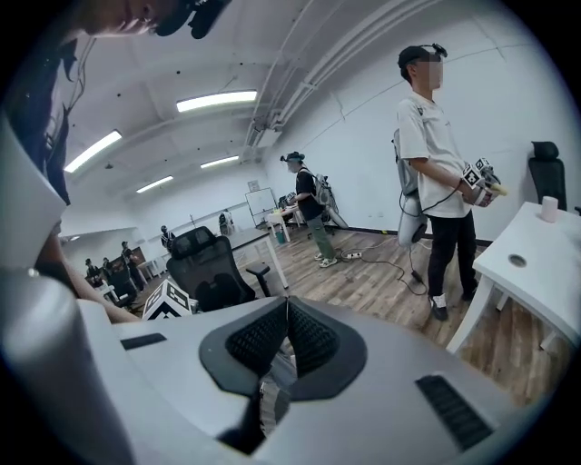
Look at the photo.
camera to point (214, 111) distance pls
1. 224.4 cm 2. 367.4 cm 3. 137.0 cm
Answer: 1
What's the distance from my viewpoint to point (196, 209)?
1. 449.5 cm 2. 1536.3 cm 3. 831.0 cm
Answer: 1
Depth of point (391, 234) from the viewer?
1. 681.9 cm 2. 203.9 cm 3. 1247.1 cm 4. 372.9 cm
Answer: 2
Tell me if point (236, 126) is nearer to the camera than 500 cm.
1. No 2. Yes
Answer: 2
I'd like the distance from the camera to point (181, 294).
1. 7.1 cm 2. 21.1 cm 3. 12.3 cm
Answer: 2
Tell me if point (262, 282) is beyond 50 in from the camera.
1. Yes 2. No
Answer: 2
